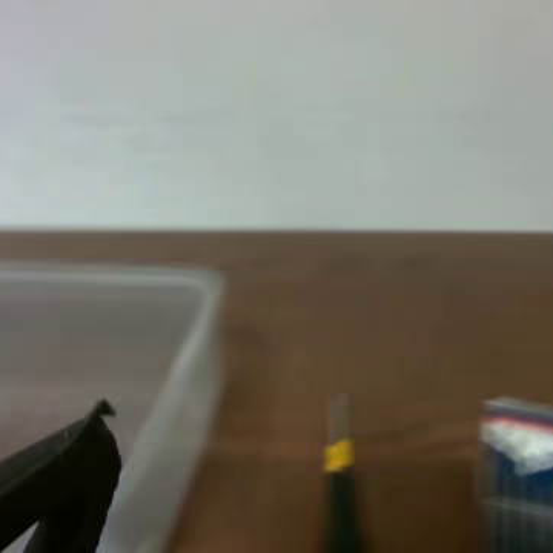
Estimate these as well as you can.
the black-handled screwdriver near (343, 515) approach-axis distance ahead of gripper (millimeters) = 147
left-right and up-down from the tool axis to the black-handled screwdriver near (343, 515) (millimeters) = 5 left, then 194 down
